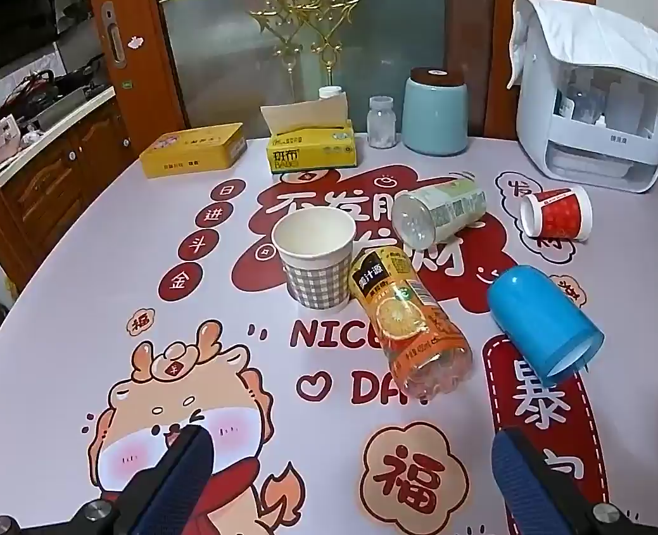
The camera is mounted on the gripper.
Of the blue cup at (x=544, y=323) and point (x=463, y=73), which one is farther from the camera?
point (x=463, y=73)
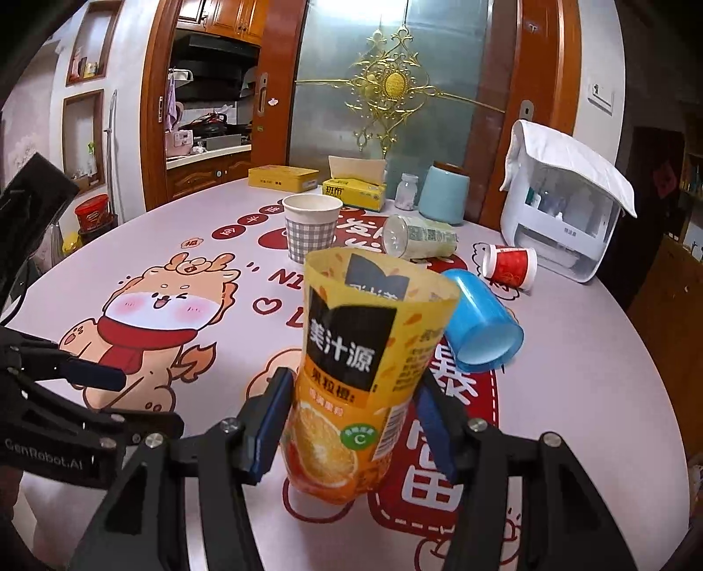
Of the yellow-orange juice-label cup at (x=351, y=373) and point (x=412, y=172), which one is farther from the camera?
point (x=412, y=172)
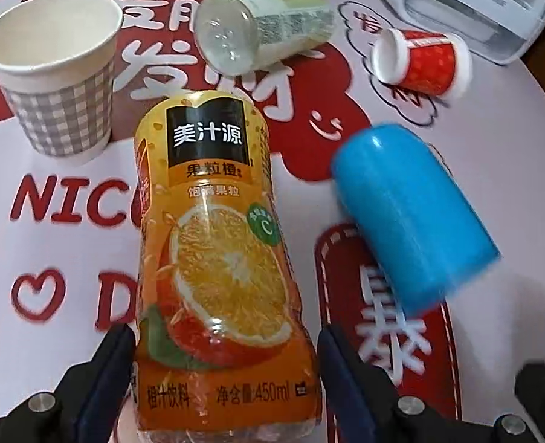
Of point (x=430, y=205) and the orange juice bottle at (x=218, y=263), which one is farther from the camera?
point (x=430, y=205)
